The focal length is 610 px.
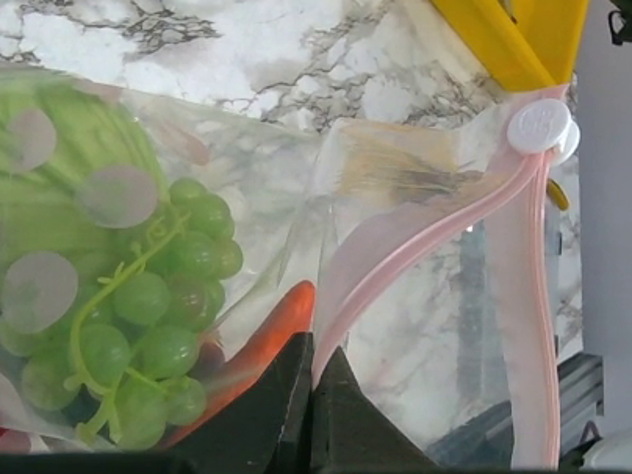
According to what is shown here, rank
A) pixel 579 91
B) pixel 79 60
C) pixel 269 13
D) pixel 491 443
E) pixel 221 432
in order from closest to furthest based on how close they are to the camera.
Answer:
pixel 221 432
pixel 79 60
pixel 269 13
pixel 491 443
pixel 579 91

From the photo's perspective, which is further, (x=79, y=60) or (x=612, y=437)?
(x=612, y=437)

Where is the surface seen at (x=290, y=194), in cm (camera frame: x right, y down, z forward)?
(-1.9, -3.1, 46.8)

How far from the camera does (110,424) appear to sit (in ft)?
0.75

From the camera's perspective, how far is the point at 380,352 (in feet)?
1.78

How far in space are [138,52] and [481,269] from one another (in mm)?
414

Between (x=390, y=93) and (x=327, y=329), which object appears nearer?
(x=327, y=329)

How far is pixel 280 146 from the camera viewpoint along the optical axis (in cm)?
46.2

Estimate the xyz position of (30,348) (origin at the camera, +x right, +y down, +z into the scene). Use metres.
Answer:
(-0.109, 0.043, 0.235)

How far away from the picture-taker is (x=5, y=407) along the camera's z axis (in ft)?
0.77

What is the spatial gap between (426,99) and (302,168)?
169 millimetres

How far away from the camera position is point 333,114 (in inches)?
19.62

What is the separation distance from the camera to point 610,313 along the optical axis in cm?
83.4

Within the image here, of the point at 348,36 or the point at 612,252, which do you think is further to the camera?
the point at 612,252

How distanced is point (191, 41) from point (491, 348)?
0.44 metres

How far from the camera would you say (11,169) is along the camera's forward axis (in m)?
0.27

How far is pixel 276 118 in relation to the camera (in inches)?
18.05

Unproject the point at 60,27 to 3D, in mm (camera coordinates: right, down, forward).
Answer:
(-142, -116, 353)

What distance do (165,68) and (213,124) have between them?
4.7 centimetres

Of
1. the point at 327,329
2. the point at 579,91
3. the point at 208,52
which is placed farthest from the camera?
the point at 579,91

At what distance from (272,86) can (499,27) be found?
0.24 metres

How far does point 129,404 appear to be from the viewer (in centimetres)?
23.0

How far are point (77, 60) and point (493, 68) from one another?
427mm
